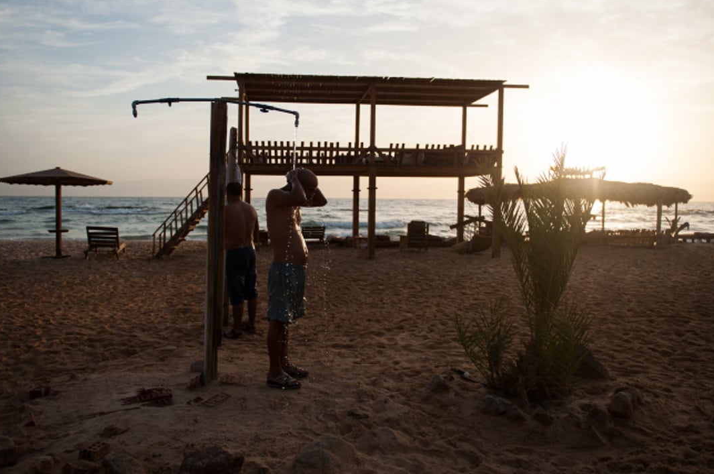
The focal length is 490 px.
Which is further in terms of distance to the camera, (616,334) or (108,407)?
(616,334)

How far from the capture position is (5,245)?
2104 cm

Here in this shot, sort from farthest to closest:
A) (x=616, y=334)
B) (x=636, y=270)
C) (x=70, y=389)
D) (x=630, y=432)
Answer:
1. (x=636, y=270)
2. (x=616, y=334)
3. (x=70, y=389)
4. (x=630, y=432)

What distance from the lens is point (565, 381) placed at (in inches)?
173

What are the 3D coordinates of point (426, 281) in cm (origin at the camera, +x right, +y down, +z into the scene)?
(159, 102, 1103)

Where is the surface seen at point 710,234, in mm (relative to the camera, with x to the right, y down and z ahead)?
(17994, -104, 24263)

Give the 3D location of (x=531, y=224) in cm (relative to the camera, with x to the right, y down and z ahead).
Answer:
(157, -11, 434)

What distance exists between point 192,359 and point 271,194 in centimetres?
232

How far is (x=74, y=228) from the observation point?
3697 cm

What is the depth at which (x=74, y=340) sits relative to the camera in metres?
6.30

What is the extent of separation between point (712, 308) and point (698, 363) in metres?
3.66

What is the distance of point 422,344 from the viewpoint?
615 centimetres

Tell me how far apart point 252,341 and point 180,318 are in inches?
76.8

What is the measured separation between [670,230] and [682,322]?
1876 centimetres

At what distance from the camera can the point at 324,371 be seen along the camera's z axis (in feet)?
16.5

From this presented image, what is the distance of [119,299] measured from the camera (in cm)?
906

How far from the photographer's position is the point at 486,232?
1864 cm

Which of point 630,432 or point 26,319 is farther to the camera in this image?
point 26,319

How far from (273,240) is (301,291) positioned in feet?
1.74

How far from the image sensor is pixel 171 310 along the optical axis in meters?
8.19

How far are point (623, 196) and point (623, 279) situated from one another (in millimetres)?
11125

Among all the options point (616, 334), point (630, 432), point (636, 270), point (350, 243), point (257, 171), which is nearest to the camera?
point (630, 432)

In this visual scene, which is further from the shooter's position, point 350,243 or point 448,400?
point 350,243
